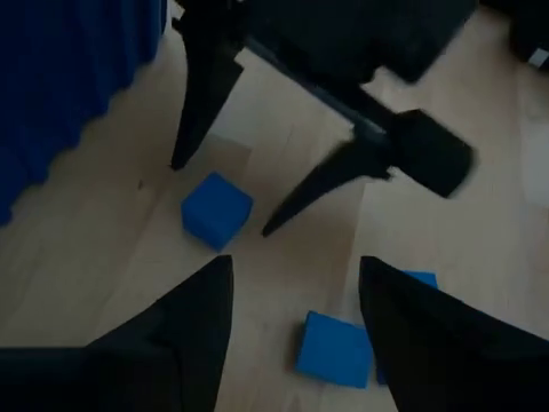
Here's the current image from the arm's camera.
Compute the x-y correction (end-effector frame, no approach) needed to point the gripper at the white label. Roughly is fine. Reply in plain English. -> To line the gripper up with the white label, it should move 10 inches to the right and 3 inches up.
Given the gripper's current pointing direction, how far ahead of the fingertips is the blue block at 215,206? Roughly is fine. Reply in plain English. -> The remaining forward travel before the fingers are even with the blue block at 215,206 is 4 inches.
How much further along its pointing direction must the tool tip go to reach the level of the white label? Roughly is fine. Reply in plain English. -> The remaining forward travel before the fingers are even with the white label is 11 inches.
